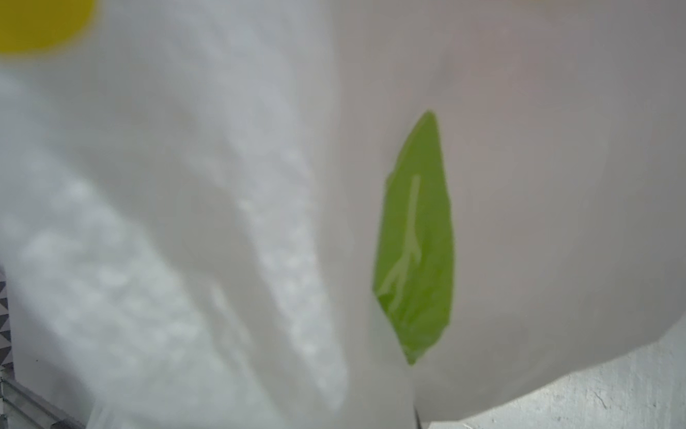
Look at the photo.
Is the point at (27, 383) or the point at (64, 425) the nearer one?
The point at (64, 425)
Where along the depth axis is the point at (638, 350), counting from the camera, in cm?
~13.5 cm
Quick one: depth of the point at (609, 340), in cm?
~14.0 cm
Which has the lower depth value, the point at (487, 416) or the point at (72, 421)?
The point at (487, 416)
What's the distance from my viewpoint to the point at (28, 386), in cm?
~51.7 cm
